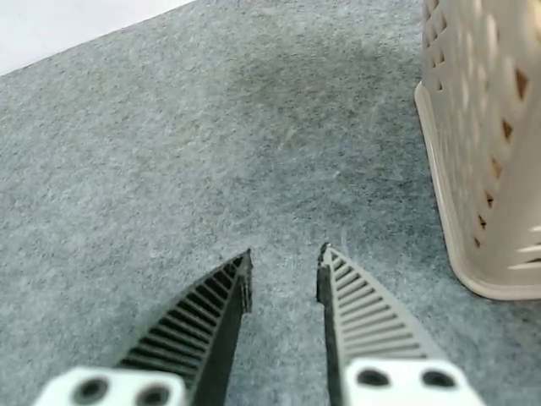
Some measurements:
- Please identify which of point (301, 28) and point (380, 113) is nearest the camera.
[1] point (301, 28)
[2] point (380, 113)
- 2
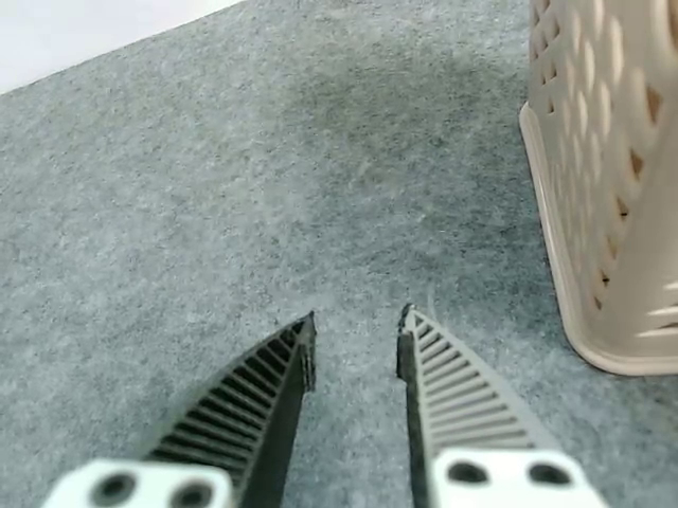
- Please identify which of point (443, 35) and point (332, 280) is nearest the camera.
[1] point (332, 280)
[2] point (443, 35)
- 1
